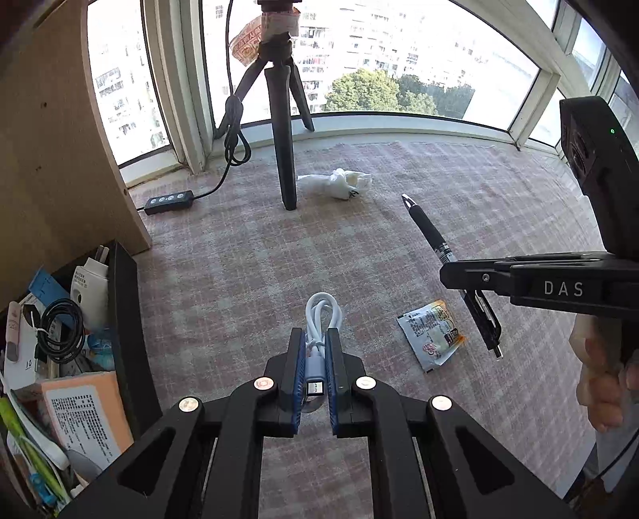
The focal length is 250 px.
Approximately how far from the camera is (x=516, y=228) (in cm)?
32.0

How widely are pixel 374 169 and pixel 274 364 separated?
319mm

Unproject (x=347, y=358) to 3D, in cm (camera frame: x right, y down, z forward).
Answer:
(1.3, 3.7, 9.7)

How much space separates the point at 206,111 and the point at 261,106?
0.093m

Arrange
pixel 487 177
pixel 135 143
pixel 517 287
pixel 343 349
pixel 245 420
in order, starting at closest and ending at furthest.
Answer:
pixel 245 420, pixel 517 287, pixel 343 349, pixel 135 143, pixel 487 177

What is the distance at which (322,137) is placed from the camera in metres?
0.359

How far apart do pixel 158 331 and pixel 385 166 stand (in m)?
0.365

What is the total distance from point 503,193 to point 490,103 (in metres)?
0.311

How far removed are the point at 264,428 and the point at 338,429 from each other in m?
0.024

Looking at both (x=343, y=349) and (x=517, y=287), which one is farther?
(x=343, y=349)

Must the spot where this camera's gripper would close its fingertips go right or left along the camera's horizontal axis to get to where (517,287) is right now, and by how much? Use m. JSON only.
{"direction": "right", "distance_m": 0.096}

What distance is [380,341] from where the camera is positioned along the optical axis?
0.212 metres

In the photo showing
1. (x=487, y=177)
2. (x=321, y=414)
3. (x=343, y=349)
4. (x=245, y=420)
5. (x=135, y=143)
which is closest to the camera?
(x=245, y=420)

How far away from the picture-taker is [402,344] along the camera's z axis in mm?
212

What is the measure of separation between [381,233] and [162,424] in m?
0.267

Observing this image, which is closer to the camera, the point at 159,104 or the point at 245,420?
the point at 245,420

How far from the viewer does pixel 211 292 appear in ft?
0.719

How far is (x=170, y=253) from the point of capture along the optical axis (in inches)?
9.22

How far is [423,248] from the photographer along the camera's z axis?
0.268m

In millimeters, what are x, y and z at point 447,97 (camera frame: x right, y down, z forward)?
(294, -382, 385)

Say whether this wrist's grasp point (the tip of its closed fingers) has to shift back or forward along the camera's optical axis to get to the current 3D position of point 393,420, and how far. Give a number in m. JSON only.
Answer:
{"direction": "back", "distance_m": 0.070}

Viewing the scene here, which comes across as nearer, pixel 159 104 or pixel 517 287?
pixel 517 287

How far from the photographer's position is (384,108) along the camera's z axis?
0.383 metres

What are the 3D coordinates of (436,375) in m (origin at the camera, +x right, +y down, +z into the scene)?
(0.115, 0.100, 0.199)

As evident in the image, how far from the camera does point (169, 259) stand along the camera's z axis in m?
0.230

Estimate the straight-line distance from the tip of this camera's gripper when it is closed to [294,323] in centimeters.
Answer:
8.6

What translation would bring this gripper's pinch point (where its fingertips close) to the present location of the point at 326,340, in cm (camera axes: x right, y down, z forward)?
(0.6, -0.2, -1.8)
